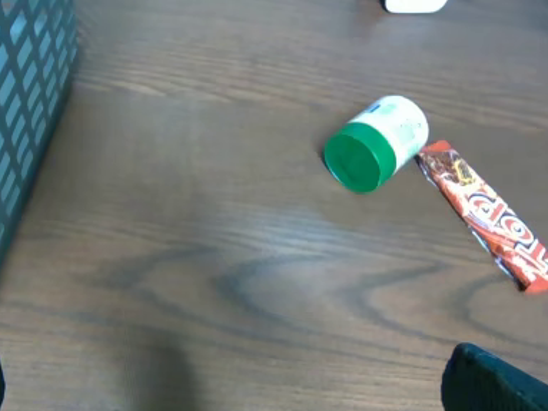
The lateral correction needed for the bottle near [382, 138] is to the right.
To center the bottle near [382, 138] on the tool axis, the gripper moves 15 cm to the right and 6 cm down.
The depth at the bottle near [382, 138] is 42 cm.
